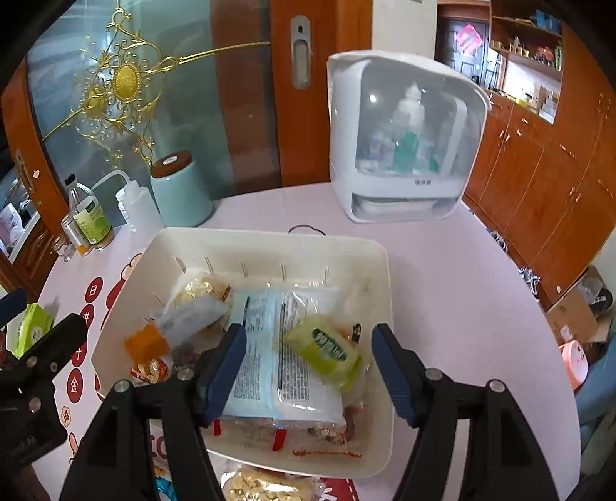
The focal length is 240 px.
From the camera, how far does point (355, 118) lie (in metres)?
0.27

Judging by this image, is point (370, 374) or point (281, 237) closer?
point (370, 374)

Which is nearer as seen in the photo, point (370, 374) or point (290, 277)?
point (370, 374)

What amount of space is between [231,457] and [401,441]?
184 millimetres

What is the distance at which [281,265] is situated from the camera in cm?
31.5

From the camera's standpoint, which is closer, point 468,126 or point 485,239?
point 468,126

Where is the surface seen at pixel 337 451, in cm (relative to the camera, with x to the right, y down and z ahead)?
(2.7, 17.0, 16.5)

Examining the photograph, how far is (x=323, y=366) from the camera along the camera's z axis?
17.9 cm

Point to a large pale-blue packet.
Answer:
[266, 347]

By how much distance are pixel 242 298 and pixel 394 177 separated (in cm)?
27.8

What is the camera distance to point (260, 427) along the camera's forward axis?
200 mm

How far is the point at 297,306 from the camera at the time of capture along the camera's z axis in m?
0.22

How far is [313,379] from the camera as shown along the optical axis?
18.4cm

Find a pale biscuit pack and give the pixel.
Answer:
(266, 488)

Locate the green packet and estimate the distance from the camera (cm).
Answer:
[327, 353], 18.0 cm

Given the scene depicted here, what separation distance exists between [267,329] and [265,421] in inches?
3.60

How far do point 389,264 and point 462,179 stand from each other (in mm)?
217

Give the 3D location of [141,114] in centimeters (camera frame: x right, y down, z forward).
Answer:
(-33.9, -30.6, 31.2)

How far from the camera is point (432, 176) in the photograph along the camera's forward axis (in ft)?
1.09

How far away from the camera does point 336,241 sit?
275 mm
